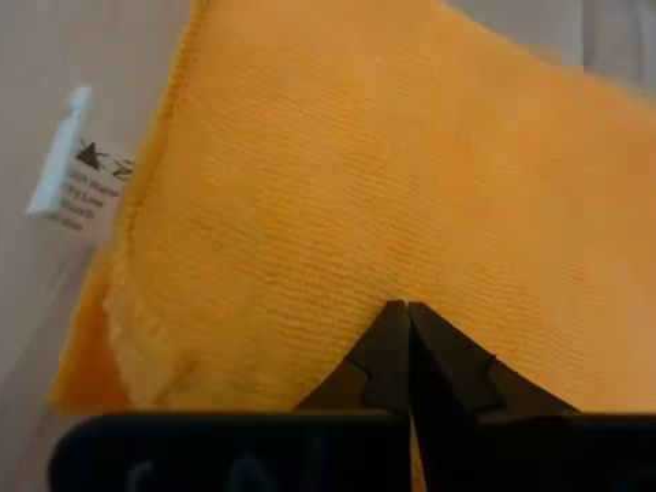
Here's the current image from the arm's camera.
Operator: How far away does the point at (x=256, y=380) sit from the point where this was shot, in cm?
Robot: About 10.2 centimeters.
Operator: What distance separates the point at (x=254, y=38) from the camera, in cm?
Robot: Approximately 12.6 centimeters.
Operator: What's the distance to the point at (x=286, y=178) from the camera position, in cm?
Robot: 11.7 centimeters from the camera.
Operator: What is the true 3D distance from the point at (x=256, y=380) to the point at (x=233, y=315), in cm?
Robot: Roughly 1.6 centimeters in a straight line.
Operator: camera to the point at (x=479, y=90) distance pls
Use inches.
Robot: Looks like 5.9 inches.
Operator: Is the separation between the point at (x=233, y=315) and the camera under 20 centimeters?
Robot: yes
